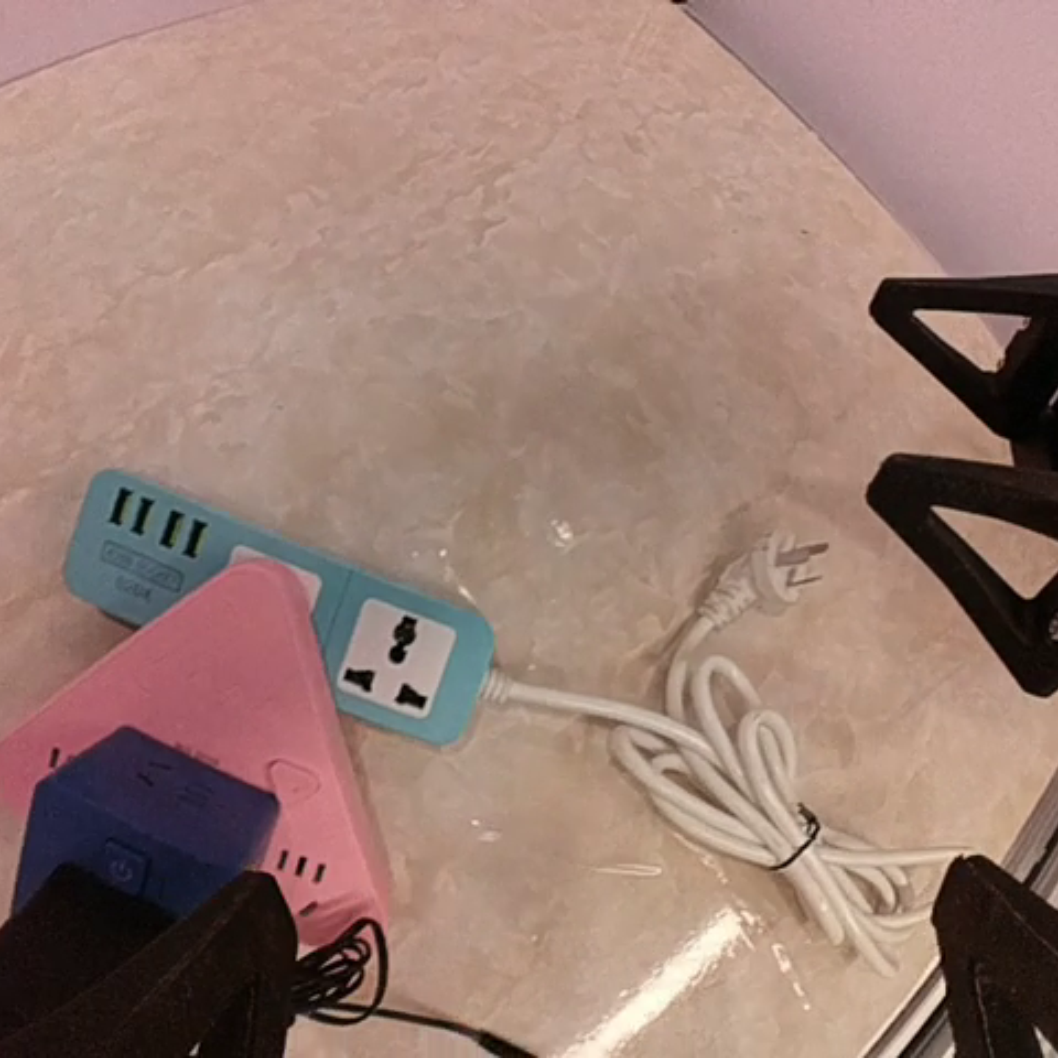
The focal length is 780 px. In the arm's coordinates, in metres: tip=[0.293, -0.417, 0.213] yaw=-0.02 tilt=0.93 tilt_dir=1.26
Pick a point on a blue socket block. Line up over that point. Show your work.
Blue socket block: at (162, 825)
Going straight down, the gripper lands at: (419, 878)
Error right in the image: about -0.079 m
Error up in the image: about 0.010 m
Image right, in the arm's axes = (cos(yaw), sin(yaw)) = (cos(-0.02), sin(-0.02)) = (1.000, -0.020)
Image up, in the arm's axes = (-sin(yaw), cos(yaw)) = (0.020, 1.000)
Move = error right * image right + error up * image up = -0.079 * (1.000, -0.020) + 0.010 * (0.020, 1.000) = (-0.079, 0.012) m
New position = tip + move = (0.293, -0.417) + (-0.079, 0.012) = (0.214, -0.405) m
Distance to move = sqrt((-0.079)^2 + 0.012^2) = 0.080 m
Lined up before the move (within 0.02 m)? 0.080 >= 0.02, so no
